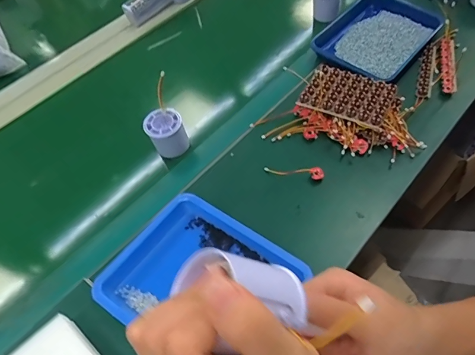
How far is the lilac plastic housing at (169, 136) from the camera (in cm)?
55.3
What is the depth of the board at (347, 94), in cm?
56.1
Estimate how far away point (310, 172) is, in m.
0.515
